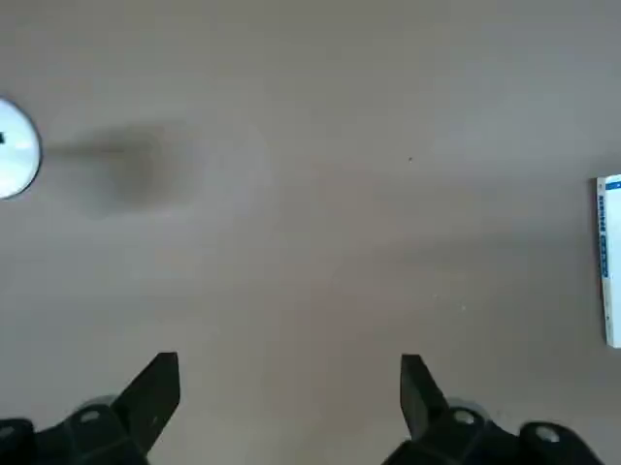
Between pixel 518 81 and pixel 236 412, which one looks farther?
pixel 236 412

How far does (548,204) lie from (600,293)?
0.478 ft

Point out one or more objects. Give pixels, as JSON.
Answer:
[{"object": "book", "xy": [608, 261]}]

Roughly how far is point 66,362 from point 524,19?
0.797 meters

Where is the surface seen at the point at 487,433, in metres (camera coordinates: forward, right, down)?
(0.091, 0.043, 0.048)

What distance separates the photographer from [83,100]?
50.6 cm

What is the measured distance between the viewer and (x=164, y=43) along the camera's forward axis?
49.2 cm

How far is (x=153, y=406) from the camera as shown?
119 mm

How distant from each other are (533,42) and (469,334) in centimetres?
39.7

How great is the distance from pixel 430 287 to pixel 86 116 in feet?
1.734

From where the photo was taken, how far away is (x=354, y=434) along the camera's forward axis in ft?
1.853

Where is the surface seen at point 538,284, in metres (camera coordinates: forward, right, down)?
(0.518, 0.313, 0.065)

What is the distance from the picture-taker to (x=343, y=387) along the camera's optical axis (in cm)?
55.4

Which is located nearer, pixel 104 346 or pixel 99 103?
pixel 99 103

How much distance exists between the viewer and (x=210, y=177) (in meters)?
0.516

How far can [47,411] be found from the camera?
578 mm

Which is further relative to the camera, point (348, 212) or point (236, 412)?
point (236, 412)

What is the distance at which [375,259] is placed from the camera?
0.524 meters
